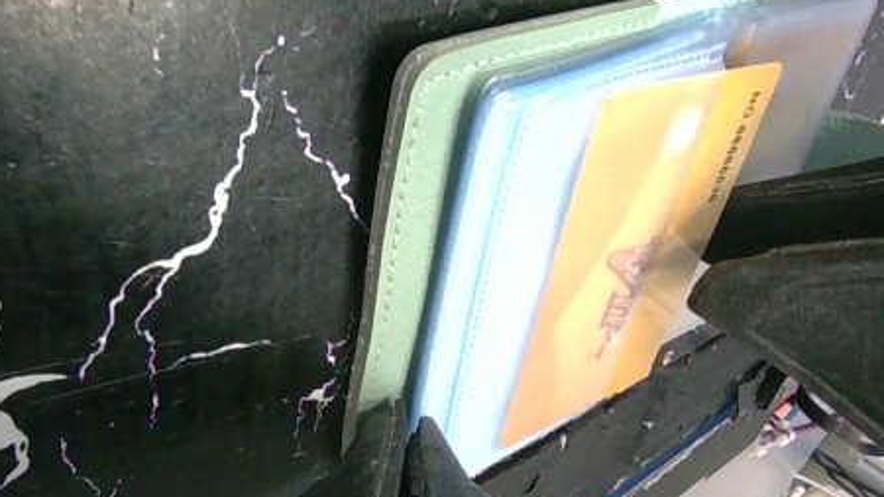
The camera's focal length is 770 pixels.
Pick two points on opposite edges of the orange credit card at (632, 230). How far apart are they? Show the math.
True size ≈ 8.4 cm
Opposite edges: (551, 425), (697, 77)
Size in the image = √((697 − 551)² + (425 − 77)²) = 377 px
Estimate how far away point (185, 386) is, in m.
0.111
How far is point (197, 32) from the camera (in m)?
0.082
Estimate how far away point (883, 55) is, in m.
0.238
